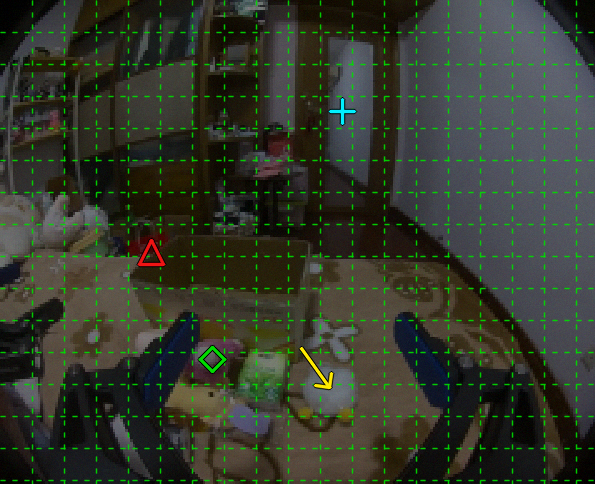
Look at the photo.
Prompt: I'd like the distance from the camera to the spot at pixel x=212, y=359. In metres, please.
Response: 0.18

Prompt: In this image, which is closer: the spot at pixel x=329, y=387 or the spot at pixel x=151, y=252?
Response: spot at pixel x=329, y=387

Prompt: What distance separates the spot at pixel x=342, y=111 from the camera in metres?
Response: 1.70

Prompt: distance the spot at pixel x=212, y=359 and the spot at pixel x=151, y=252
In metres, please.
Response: 1.00

